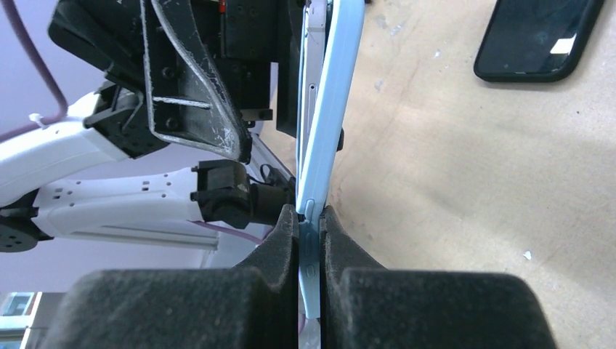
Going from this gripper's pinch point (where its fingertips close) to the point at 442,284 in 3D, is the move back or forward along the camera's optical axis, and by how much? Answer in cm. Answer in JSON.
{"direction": "back", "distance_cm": 11.6}

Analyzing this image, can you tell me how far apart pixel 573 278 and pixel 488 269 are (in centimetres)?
5.4

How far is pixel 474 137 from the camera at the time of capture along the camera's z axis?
272 millimetres

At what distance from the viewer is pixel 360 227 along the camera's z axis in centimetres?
37.4

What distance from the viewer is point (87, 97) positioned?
315 mm

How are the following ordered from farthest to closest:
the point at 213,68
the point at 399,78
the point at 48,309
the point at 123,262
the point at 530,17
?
the point at 48,309, the point at 123,262, the point at 399,78, the point at 530,17, the point at 213,68

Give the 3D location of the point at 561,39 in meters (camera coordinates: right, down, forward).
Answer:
(0.172, -0.098, 0.217)

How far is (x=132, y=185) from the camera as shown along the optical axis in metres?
0.42

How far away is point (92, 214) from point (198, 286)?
0.46 m

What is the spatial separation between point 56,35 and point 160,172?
49.7 centimetres

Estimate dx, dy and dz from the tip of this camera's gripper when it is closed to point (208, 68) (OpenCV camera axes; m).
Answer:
(-0.052, -0.072, 0.011)

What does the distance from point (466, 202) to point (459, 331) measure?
26.4cm

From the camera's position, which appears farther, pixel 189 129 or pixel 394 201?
pixel 394 201

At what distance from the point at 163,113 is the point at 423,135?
24.0 cm

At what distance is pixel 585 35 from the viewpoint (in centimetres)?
20.9

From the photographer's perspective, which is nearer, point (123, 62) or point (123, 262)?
point (123, 62)

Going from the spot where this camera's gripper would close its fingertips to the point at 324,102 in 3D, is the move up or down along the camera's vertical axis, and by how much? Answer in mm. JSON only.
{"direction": "up", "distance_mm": 40}

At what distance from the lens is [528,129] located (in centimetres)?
23.6

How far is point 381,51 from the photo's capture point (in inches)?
15.82

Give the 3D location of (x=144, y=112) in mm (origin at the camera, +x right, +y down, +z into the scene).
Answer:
(-151, -60, 280)

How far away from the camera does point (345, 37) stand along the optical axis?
93mm

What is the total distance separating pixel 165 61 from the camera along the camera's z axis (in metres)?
0.18

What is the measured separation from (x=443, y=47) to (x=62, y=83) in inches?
25.00

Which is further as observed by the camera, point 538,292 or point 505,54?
point 505,54

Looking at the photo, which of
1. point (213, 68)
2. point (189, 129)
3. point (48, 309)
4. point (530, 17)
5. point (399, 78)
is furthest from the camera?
point (48, 309)

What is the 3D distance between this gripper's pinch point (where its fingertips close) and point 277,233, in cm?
4.5

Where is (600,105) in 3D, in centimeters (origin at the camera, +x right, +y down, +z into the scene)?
(18.5, -4.8, 20.1)
